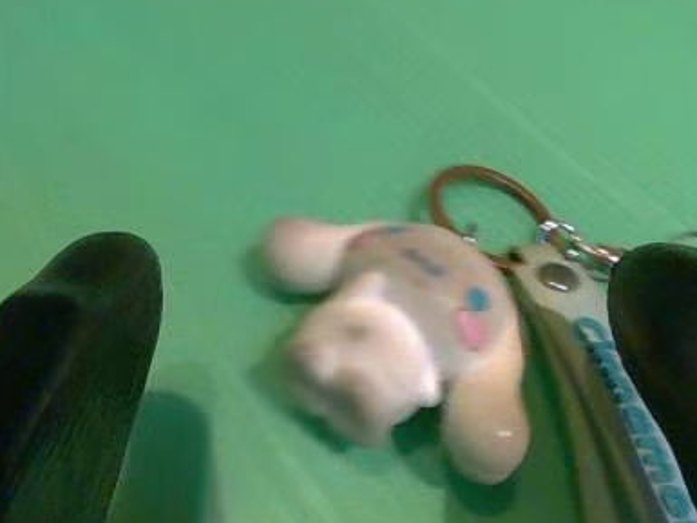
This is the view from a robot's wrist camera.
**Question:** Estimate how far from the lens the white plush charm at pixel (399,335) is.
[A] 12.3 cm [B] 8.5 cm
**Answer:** A

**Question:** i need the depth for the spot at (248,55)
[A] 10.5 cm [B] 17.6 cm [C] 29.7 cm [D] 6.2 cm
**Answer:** B

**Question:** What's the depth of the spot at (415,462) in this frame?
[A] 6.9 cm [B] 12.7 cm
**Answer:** B

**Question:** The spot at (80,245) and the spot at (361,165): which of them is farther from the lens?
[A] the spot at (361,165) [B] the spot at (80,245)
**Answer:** A

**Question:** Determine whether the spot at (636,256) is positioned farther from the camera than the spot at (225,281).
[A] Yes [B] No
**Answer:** B

